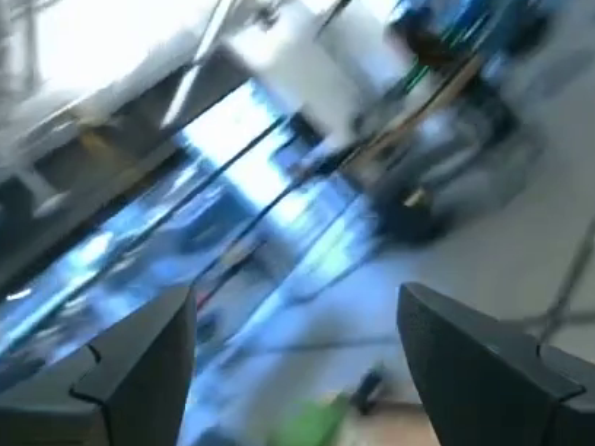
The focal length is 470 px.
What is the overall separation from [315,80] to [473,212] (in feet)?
5.400

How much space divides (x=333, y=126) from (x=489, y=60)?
4.094 feet

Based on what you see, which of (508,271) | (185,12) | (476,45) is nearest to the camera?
(508,271)

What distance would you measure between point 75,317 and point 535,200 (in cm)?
343.8

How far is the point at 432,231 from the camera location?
12.072 feet

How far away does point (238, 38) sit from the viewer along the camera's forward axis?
4097 mm

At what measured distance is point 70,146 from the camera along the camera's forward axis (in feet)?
12.877

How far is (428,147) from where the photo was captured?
365.5cm

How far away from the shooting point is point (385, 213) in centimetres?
377.9

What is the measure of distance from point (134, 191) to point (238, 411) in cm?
200.9

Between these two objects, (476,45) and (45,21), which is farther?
(476,45)

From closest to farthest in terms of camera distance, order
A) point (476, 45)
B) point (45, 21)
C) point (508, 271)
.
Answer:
point (508, 271), point (45, 21), point (476, 45)

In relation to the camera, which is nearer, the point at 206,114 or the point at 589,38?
the point at 589,38

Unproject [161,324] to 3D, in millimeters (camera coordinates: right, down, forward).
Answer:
(-23, 17, 80)

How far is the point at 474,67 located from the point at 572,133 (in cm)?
79.1

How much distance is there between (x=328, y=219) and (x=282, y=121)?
1000mm

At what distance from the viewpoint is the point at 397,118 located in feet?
12.081

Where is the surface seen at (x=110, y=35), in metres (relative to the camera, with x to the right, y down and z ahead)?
(-1.463, -1.462, 3.603)

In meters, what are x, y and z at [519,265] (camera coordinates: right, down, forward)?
(1.141, 0.222, 2.519)

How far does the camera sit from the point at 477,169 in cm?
355.5

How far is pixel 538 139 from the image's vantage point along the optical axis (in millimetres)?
3461

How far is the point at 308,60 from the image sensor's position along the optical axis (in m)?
3.978
